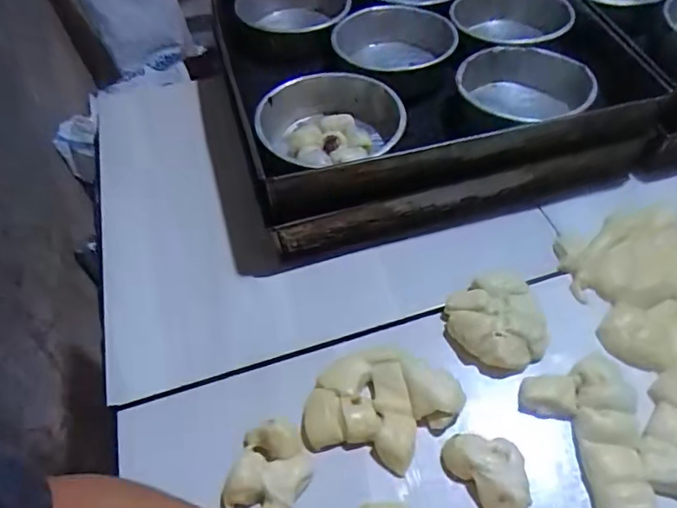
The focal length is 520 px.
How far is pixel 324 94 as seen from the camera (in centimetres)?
61.6

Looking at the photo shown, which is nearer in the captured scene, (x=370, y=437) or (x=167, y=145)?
(x=370, y=437)

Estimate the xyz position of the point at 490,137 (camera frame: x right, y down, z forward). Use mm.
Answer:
(158, -121, 529)

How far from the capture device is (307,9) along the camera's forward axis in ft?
2.563

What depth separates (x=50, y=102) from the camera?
1.613m

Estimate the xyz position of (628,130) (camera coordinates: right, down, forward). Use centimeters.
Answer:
(32.9, -14.0, 56.9)

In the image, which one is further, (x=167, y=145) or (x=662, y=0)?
(x=167, y=145)

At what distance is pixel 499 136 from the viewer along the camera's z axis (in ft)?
1.737

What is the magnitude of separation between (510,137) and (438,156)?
80mm

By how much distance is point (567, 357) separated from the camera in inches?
18.64

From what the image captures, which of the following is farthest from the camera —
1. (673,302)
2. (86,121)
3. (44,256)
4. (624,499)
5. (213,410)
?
(86,121)

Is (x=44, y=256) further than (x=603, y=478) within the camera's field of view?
Yes

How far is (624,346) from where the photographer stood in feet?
1.542

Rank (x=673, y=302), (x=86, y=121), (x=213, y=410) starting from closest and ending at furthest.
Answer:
(x=673, y=302) < (x=213, y=410) < (x=86, y=121)

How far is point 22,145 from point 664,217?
1713 mm

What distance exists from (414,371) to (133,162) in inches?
51.86

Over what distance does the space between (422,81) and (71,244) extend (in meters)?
1.191

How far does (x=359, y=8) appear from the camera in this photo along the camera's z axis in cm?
69.7

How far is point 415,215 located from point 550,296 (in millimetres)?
167

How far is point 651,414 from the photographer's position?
439mm

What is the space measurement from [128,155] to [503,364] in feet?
4.484

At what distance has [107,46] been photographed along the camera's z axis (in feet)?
6.790

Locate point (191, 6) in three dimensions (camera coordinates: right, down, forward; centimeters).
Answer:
(-61.9, -104.8, 223.8)
